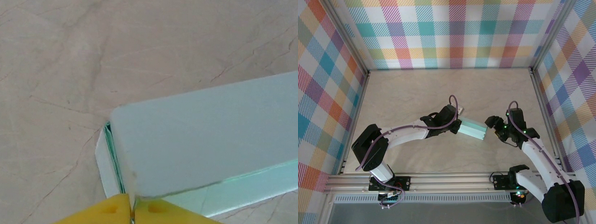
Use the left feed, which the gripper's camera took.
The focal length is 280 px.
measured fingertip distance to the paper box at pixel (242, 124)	0.05 m.
